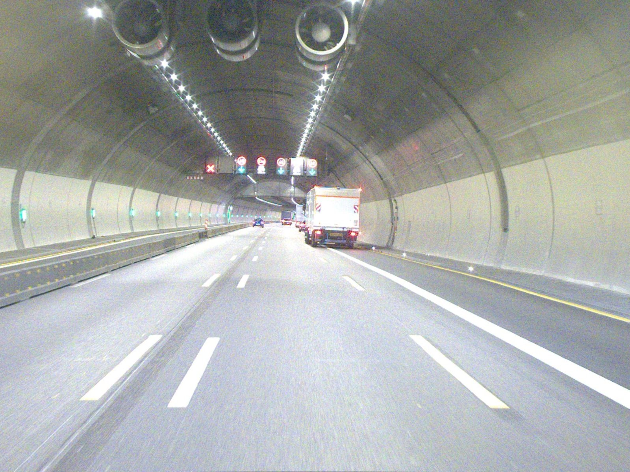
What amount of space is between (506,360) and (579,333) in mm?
3735

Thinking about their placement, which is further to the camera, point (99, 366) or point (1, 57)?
point (1, 57)

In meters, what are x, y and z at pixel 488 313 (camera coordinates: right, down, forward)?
(2.75, 1.22, 21.42)

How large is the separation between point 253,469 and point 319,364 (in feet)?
19.0

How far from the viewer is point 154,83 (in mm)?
57795

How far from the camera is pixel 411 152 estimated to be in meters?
64.3

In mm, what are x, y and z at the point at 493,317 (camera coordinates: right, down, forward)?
(2677, 1219, 20307)

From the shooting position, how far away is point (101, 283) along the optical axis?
29.0m

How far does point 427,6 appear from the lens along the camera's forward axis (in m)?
33.5

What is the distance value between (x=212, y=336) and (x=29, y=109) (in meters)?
29.1

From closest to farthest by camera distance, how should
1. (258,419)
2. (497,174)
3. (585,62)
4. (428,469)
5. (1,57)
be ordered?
(428,469)
(258,419)
(585,62)
(1,57)
(497,174)

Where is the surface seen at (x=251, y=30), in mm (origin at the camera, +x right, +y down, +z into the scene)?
(-1811, -5785, 38250)

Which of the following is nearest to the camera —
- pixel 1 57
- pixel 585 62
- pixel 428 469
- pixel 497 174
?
pixel 428 469

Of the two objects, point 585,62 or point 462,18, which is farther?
point 462,18

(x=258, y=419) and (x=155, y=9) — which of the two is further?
(x=155, y=9)

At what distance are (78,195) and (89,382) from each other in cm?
5152

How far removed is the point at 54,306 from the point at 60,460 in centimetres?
1400

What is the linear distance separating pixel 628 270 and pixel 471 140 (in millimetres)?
18835

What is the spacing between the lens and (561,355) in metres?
14.9

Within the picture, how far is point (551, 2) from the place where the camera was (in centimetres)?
2531

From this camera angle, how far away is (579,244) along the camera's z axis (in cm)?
3224

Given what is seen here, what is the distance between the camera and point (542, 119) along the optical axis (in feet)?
110

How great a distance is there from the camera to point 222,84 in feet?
221
